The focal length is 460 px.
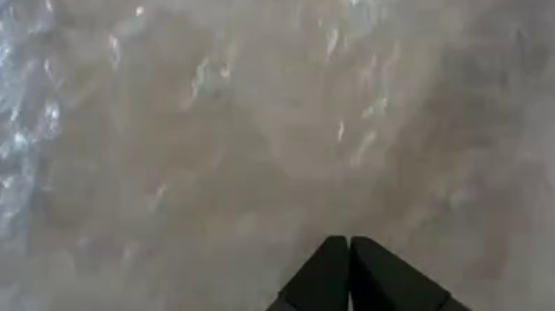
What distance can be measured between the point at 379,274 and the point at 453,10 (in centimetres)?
6.7

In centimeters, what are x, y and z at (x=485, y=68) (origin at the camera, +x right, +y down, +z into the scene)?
(5.2, -2.2, 11.3)

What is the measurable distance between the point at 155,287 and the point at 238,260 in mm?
20

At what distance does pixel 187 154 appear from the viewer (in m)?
0.10

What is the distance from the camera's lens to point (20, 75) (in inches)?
3.77

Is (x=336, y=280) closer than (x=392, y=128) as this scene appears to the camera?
Yes

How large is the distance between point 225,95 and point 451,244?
0.07 meters

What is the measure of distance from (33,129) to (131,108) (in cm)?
2.0

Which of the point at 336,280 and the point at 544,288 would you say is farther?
the point at 544,288

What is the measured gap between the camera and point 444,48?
0.362 feet

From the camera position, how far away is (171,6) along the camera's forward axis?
9.8 cm

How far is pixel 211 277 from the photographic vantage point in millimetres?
109

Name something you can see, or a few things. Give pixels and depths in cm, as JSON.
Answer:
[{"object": "wrap", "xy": [7, 101], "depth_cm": 9.6}]

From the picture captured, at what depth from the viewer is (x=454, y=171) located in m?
0.12

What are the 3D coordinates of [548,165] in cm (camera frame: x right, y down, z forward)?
(7.4, 0.3, 12.0)

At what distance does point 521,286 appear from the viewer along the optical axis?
12.5cm

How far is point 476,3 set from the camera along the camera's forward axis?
110mm
